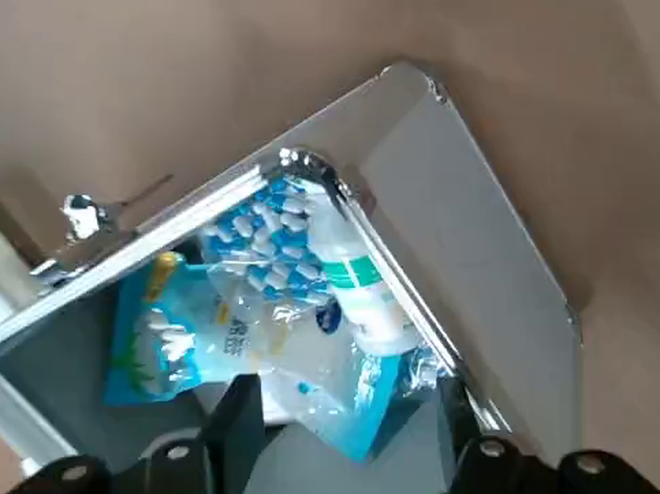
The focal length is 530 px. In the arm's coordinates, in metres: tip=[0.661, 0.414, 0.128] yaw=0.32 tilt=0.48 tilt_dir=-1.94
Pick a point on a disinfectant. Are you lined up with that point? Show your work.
Disinfectant: at (361, 288)
Spot straight below the gripper: (446, 207)
Offset right in the image ≈ -0.024 m
Offset up in the image ≈ -0.015 m
Image right, in the arm's axes = (cos(yaw), sin(yaw)) = (cos(0.32), sin(0.32)) = (0.949, 0.315)
Image up, in the arm's axes = (-sin(yaw), cos(yaw)) = (-0.315, 0.949)
Move = offset right × image right + offset up × image up = -0.024 × (0.949, 0.315) + (-0.015) × (-0.315, 0.949) = (-0.018, -0.022) m
New position = tip + move = (0.661, 0.414) + (-0.018, -0.022) = (0.643, 0.392) m
Distance to move = √((-0.018)² + (-0.022)²) = 0.028 m
Lined up (within 0.02 m)? 0.028 ≥ 0.02, so no
